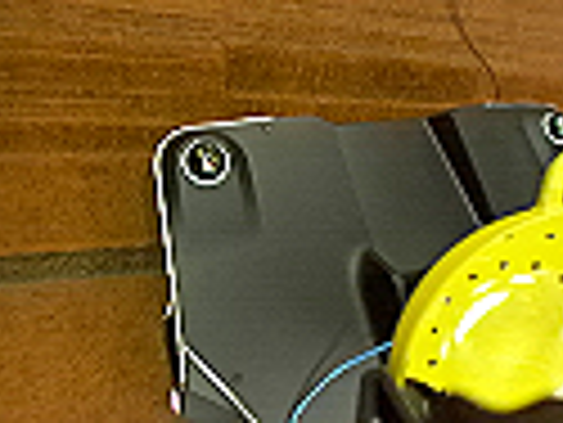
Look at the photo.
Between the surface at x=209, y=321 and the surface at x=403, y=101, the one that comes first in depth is the surface at x=209, y=321.
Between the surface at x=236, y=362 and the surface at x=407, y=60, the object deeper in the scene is the surface at x=407, y=60.
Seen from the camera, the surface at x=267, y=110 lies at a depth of 759 mm.
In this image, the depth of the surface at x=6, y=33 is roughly 736 mm.
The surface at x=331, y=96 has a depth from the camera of 755 mm.
